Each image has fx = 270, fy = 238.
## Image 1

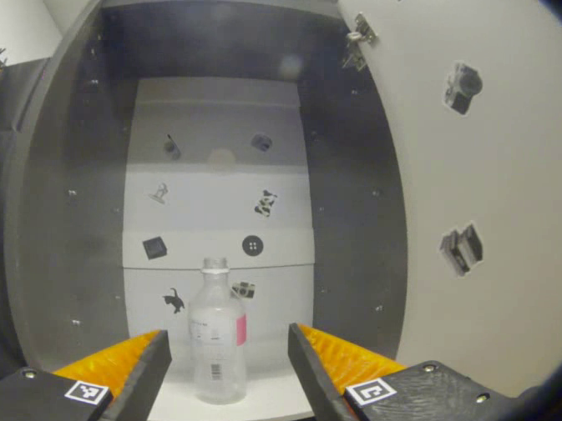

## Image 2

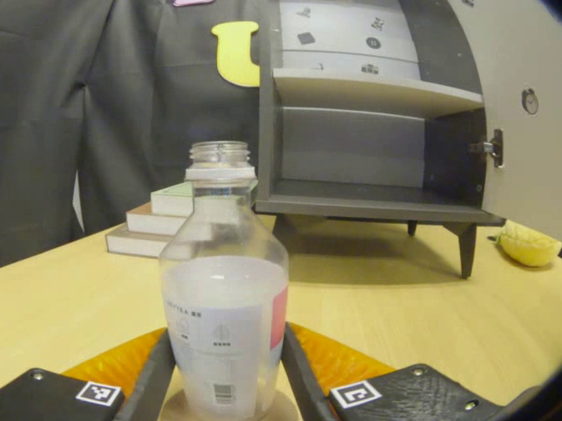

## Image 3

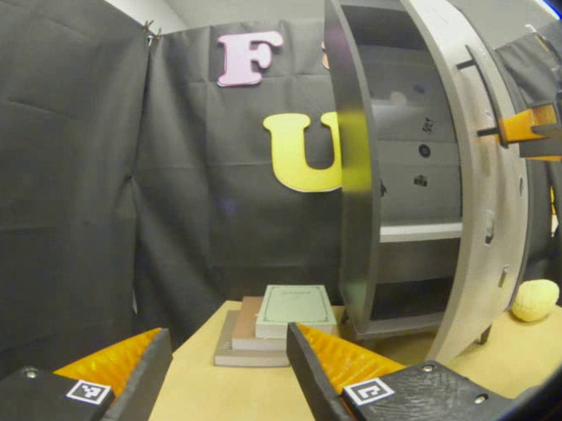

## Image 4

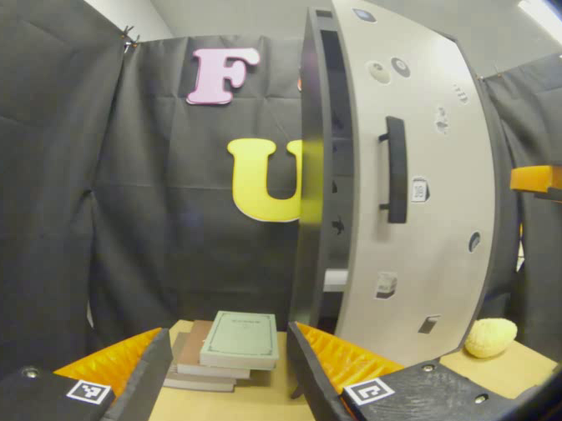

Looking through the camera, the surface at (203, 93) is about 92.2cm away.
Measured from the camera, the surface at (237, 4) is 169.3cm away.
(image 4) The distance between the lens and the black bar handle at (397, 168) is 29.9cm.
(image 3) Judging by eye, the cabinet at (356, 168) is 56.0cm from the camera.
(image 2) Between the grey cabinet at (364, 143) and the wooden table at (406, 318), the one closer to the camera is the wooden table.
